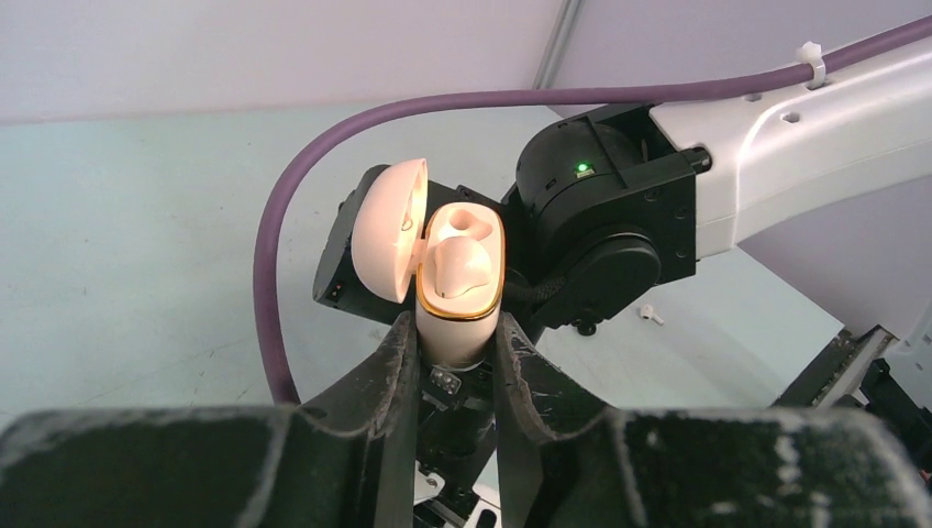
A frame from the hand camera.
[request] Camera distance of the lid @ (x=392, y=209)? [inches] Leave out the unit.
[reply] 4.6
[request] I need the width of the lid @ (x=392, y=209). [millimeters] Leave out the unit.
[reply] 17
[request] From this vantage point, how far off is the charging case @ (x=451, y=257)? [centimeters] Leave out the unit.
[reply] 11.5
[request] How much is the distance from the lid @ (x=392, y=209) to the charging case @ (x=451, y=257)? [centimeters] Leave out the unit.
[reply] 1.9
